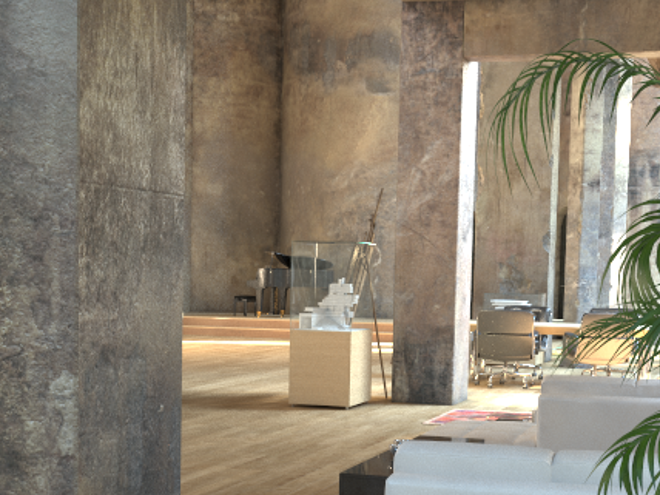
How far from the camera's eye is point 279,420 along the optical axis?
1145 centimetres

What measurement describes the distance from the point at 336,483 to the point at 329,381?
4387mm

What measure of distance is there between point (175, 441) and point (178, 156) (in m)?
1.41

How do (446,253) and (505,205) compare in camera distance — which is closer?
(446,253)

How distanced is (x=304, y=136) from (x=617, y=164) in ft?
24.3

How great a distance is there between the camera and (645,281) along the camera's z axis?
332 centimetres

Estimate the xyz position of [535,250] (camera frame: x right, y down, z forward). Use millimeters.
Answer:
(2989, 60, 19807)

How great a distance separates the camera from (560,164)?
2706 cm

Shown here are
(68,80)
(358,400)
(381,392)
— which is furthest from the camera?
(381,392)

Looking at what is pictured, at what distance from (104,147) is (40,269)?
61 centimetres

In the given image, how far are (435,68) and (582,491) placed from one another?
935 centimetres

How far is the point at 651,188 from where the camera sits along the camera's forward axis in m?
25.7

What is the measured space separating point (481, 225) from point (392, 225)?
7194 millimetres

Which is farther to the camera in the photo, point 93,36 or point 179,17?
point 179,17

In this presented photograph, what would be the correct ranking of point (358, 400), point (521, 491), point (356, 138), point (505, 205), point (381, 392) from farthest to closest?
1. point (356, 138)
2. point (505, 205)
3. point (381, 392)
4. point (358, 400)
5. point (521, 491)

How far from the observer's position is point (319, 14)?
2799cm

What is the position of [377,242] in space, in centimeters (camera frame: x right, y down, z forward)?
(94, -7, 2723)

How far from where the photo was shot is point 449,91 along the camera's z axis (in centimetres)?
1314

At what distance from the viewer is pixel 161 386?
21.5 ft

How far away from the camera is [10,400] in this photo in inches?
229

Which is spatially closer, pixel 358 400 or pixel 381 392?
pixel 358 400

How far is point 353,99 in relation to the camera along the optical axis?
27451 millimetres

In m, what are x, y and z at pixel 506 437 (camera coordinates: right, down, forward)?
(1.00, 1.07, 7.62)
